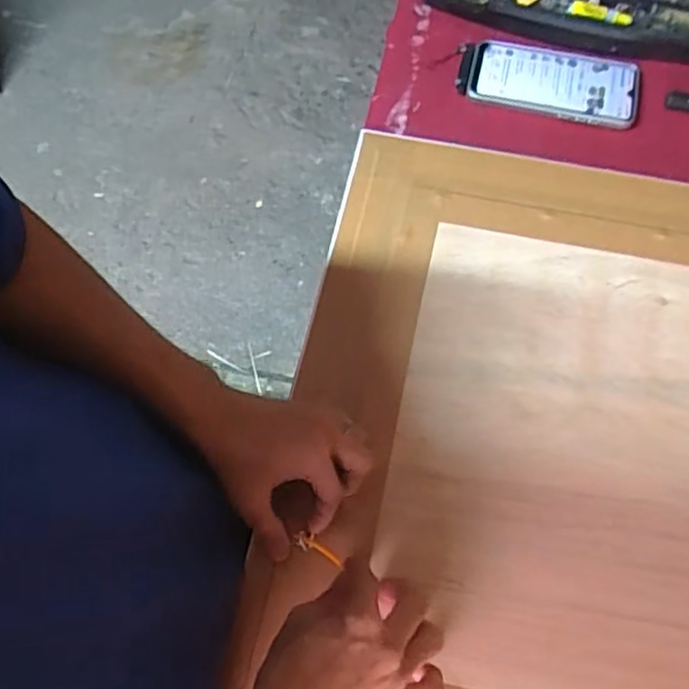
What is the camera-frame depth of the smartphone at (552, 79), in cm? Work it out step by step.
Edge pixels: (470, 69), (638, 98)
Real size across the line of sight ≈ 16.5 cm
Size in the image = √((638 - 470)² + (98 - 69)²) = 170 px
Focal length ≈ 670 px
Depth = focal length · real size / size in the image = 670 · 16.5 / 170 = 65.0 cm
